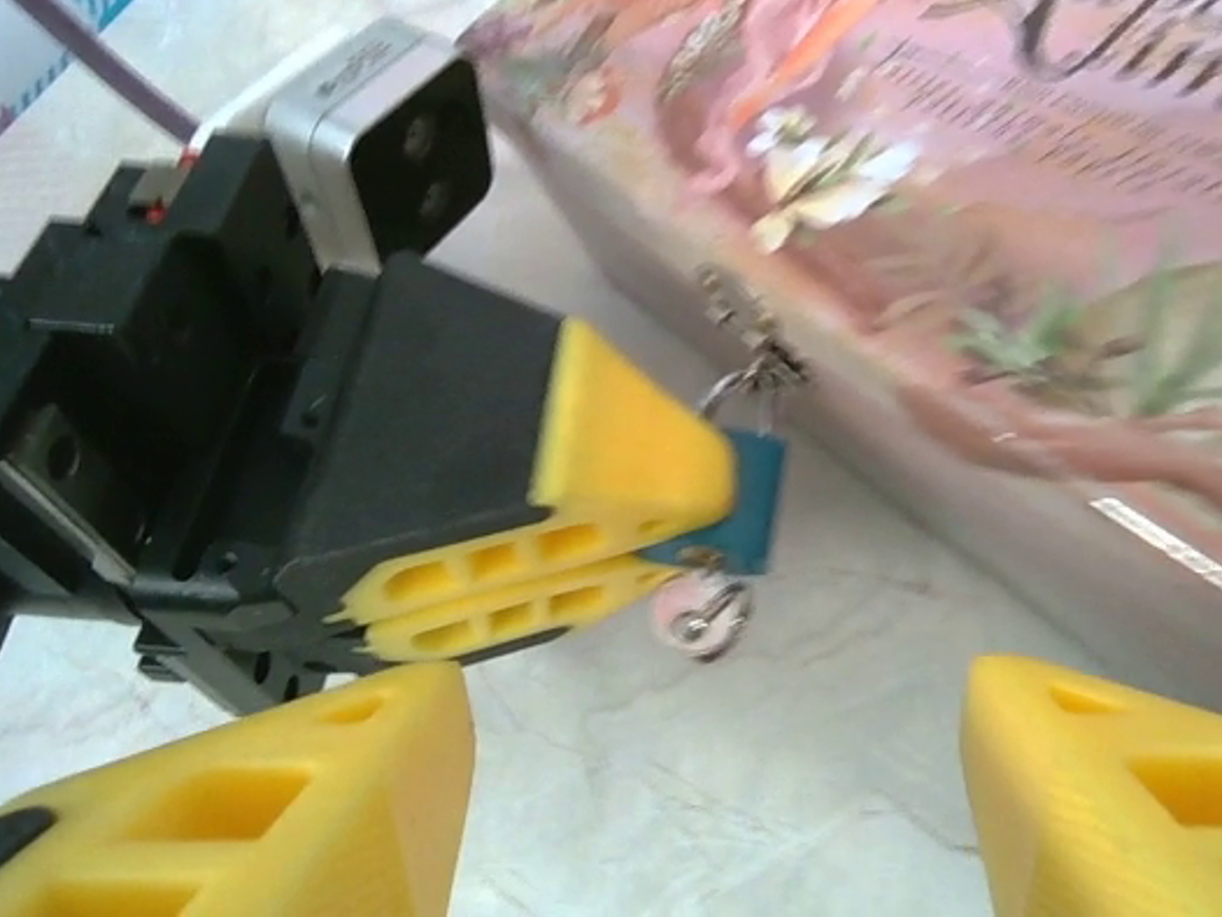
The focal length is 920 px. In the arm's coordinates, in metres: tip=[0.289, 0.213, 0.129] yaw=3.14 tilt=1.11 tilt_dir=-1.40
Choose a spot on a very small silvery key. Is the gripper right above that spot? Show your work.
Very small silvery key: pixel (711, 613)
Where the gripper would land: (909, 853)
Offset right in the picture: about -0.039 m
Offset up in the picture: about 0.053 m
Picture right, in the arm's axes = (cos(yaw), sin(yaw)) = (cos(3.14), sin(3.14)) = (-1.000, 0.002)
Picture up, in the arm's axes = (-sin(yaw), cos(yaw)) = (-0.002, -1.000)
Move = offset right * picture right + offset up * picture up = -0.039 * (-1.000, 0.002) + 0.053 * (-0.002, -1.000) = (0.039, -0.053) m
New position = tip + move = (0.289, 0.213) + (0.039, -0.053) = (0.328, 0.160) m
Distance to move = sqrt(0.039^2 + (-0.053)^2) = 0.066 m
Lined up (within 0.02 m)? 0.066 >= 0.02, so no
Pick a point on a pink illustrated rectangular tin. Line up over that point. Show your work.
Pink illustrated rectangular tin: pixel (1083, 147)
Where the gripper would land: (909, 853)
Offset right in the picture: about 0.057 m
Offset up in the picture: about 0.092 m
Picture right, in the arm's axes = (cos(yaw), sin(yaw)) = (cos(3.14), sin(3.14)) = (-1.000, 0.002)
Picture up, in the arm's axes = (-sin(yaw), cos(yaw)) = (-0.002, -1.000)
Move = offset right * picture right + offset up * picture up = 0.057 * (-1.000, 0.002) + 0.092 * (-0.002, -1.000) = (-0.057, -0.092) m
New position = tip + move = (0.289, 0.213) + (-0.057, -0.092) = (0.232, 0.121) m
Distance to move = sqrt((-0.057)^2 + (-0.092)^2) = 0.108 m
Lined up before the move (within 0.02 m)? 0.108 >= 0.02, so no
